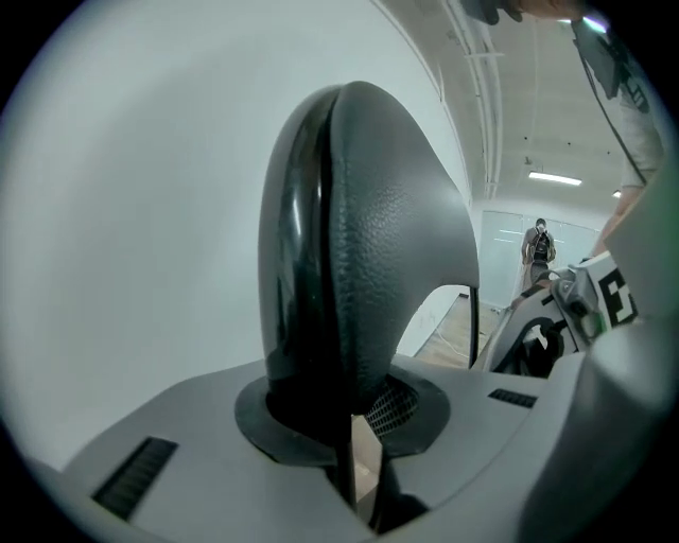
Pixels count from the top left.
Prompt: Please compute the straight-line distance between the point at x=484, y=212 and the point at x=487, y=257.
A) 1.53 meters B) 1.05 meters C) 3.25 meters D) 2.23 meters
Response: B)

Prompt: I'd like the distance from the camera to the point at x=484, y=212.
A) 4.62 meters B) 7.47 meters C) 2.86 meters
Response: C)

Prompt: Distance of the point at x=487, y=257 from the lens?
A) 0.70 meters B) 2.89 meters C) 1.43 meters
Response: B)

